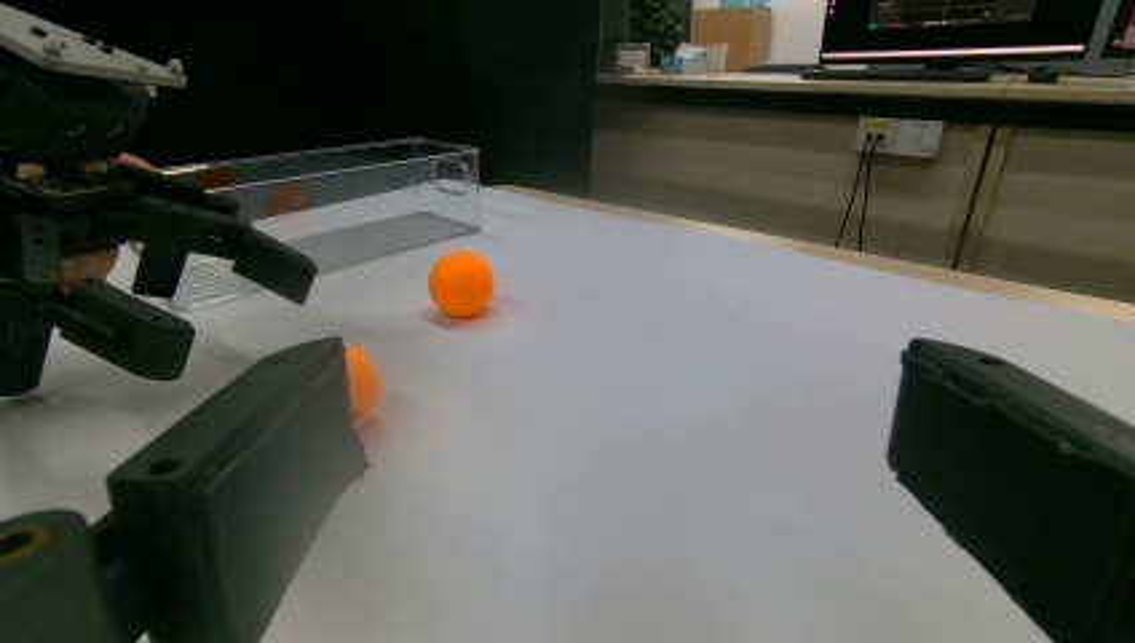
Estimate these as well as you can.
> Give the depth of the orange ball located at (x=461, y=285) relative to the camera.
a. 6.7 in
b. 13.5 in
b.
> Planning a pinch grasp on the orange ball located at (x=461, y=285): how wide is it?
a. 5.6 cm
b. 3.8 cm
b.
